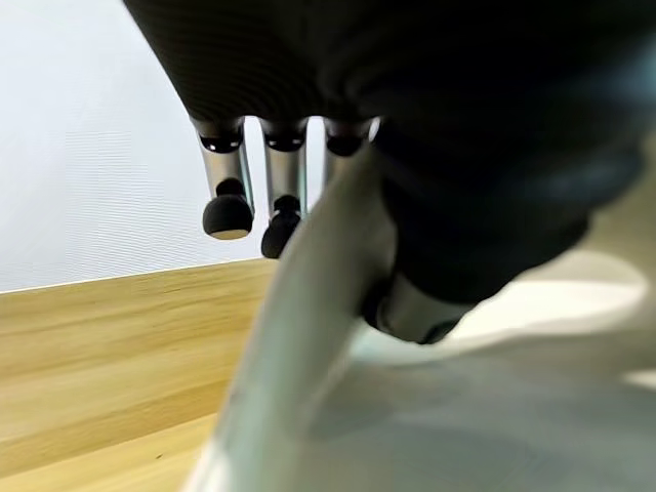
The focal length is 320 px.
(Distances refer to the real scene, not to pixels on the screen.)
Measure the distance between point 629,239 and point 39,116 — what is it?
0.826 ft

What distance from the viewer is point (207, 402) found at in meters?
0.112

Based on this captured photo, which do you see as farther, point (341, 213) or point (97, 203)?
point (97, 203)

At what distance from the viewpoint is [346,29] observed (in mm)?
35

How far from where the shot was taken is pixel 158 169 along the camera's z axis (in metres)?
0.153

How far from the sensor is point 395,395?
98 mm

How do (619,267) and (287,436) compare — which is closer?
(287,436)

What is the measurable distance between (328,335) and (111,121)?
150mm

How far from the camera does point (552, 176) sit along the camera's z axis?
0.136 ft

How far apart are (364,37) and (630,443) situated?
5.61 inches

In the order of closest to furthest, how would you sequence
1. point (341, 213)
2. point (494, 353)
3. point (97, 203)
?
point (341, 213) < point (494, 353) < point (97, 203)

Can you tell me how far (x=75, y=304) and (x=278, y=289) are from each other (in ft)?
0.277

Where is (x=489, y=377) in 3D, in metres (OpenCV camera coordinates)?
(0.053, 0.038, 0.108)

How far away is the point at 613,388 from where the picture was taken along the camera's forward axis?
11.3 cm

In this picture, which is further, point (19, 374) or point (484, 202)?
point (19, 374)

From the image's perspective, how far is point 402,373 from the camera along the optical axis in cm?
10.3

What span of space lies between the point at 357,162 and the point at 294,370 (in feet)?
0.192

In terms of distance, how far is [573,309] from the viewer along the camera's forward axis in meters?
0.132

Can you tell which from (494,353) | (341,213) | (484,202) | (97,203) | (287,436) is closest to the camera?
(484,202)

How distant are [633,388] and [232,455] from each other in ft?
0.462

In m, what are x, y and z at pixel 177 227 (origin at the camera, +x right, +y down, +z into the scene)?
(-0.076, -0.019, 0.152)

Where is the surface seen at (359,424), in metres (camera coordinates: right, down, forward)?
(0.007, 0.046, 0.092)

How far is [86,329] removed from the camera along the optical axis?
10.9 centimetres
